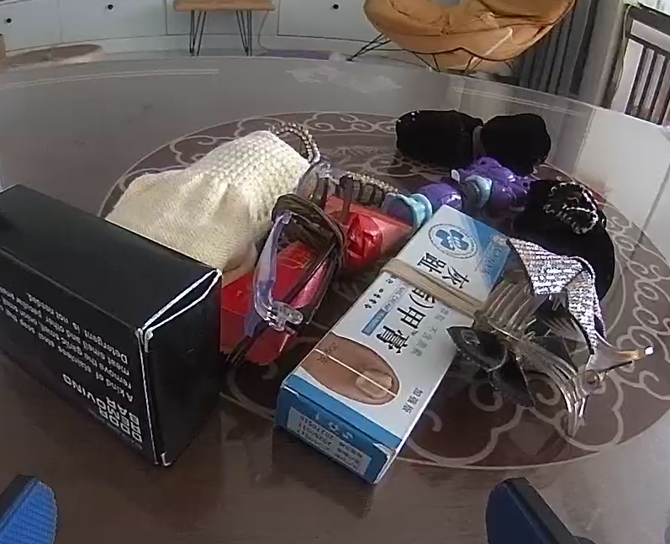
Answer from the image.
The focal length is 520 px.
Tell me the distance from the viewpoint to the spot at [477, 2]. (Unit: centimeters) Number only.
Answer: 220.9
The spot at [580, 79] and the black box near [90, 323]: which of them is farther from the lens?
Answer: spot at [580, 79]
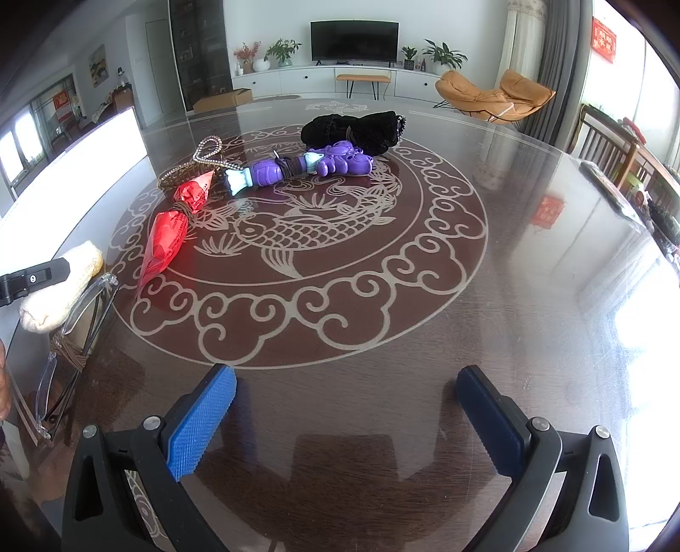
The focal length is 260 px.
Tell me the distance from the viewpoint to the spot at [276, 415]. (Unit: centimeters) Number only.
Answer: 9.7
The spot at [313, 325] and the dark patterned table near [510, 255]: which of them is farther from the lens?
Answer: dark patterned table near [510, 255]
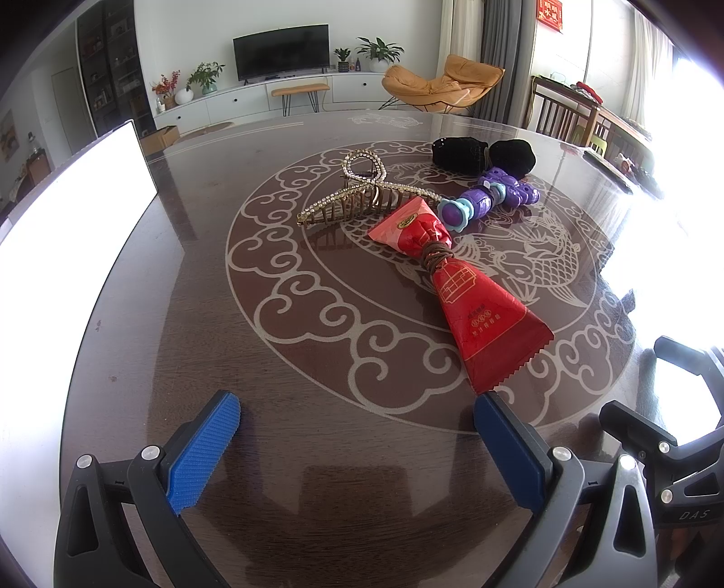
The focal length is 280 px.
Tell me the distance from the viewpoint to the spot at [228, 527]. (Unit: centimeters) Number only.
Answer: 8.2
The packet near [456, 280] and the toy near [488, 199]: which of them is farther from the lens?
Answer: toy
